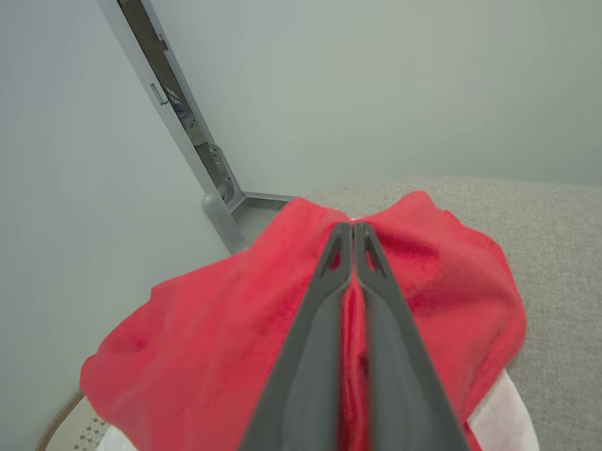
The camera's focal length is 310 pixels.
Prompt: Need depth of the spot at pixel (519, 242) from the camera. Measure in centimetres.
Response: It's about 23.2 cm away.

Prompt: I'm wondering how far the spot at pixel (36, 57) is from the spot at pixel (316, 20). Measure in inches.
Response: Close to 15.6 in.

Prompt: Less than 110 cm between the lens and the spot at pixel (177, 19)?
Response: Yes.

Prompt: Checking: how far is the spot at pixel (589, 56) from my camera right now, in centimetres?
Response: Maybe 36.3 cm.

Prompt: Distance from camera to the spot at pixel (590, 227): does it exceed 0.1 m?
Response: Yes.

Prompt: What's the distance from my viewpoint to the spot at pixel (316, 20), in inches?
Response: 20.2 in.

